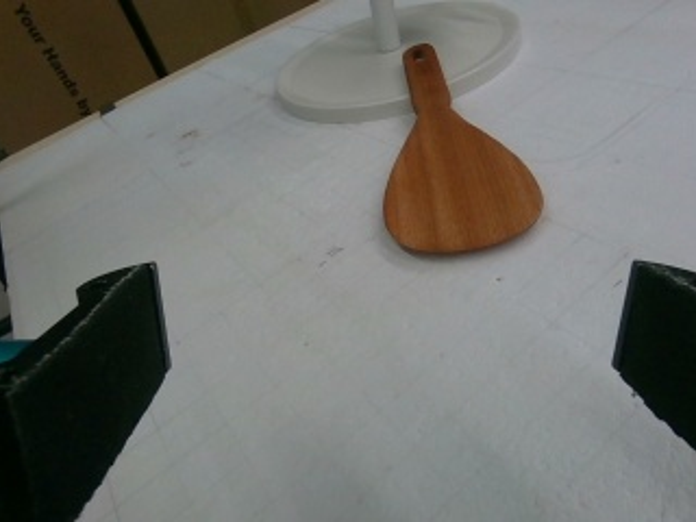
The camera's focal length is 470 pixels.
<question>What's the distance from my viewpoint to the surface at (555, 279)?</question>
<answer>About 19.3 centimeters.</answer>
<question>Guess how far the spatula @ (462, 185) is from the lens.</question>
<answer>23.9 centimeters or so.</answer>
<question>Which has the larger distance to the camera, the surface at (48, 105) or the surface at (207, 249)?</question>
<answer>The surface at (48, 105), it's more distant.</answer>
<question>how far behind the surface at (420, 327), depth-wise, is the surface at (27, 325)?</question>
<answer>Close to 7.3 centimeters.</answer>
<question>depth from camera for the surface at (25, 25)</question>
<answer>The camera is 154.9 centimeters from the surface at (25, 25).</answer>
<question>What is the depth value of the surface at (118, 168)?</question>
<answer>About 39.4 centimeters.</answer>
